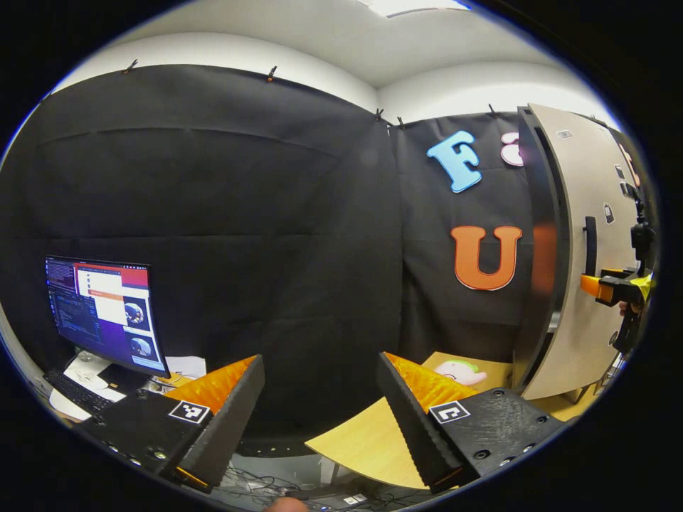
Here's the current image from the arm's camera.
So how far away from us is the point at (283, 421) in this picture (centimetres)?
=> 75.0
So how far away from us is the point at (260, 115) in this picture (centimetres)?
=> 61.5
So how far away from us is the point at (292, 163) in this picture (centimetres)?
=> 73.2
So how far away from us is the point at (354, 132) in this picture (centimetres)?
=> 92.9
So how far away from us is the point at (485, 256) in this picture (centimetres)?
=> 82.2
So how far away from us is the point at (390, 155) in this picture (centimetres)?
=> 107.6
